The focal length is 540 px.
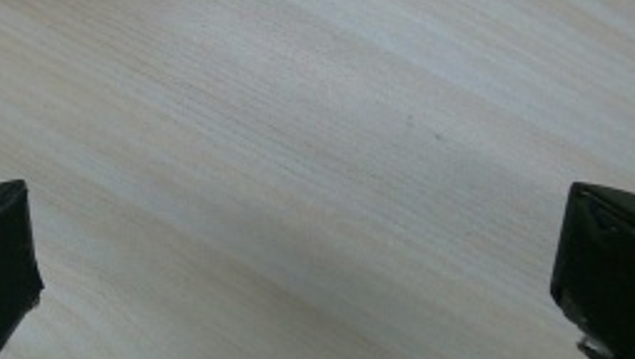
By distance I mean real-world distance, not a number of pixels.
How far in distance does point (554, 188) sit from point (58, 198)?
14.9 cm

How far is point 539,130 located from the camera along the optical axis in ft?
0.577

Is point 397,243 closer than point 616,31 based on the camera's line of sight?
Yes

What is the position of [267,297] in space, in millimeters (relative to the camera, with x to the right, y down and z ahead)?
(-15, 34, 157)

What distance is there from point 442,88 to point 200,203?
8.3cm

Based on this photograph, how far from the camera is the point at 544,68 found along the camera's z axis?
18.0cm

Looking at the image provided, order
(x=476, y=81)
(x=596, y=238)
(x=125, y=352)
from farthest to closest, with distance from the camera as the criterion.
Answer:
(x=476, y=81) → (x=125, y=352) → (x=596, y=238)

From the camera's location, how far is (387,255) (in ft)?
0.536

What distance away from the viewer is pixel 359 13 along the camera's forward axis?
0.176 m

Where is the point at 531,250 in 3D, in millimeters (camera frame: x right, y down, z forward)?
(62, 21, 169)

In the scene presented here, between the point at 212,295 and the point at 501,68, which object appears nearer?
the point at 212,295

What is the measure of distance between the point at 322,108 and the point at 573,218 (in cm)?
9.3

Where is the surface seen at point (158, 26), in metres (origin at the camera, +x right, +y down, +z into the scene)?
(-0.051, -0.049, 0.168)

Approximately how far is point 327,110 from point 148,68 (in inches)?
2.28

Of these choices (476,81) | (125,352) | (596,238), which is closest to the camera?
(596,238)

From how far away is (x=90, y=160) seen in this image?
15.8 cm

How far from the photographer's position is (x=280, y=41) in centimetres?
17.2

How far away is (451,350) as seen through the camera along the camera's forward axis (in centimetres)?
16.1

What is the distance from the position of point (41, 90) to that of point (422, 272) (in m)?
0.129

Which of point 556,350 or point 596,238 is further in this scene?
point 556,350

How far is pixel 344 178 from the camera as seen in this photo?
0.545 ft

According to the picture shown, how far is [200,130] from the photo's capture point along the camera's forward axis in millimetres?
164

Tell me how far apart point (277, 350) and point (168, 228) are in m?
0.047
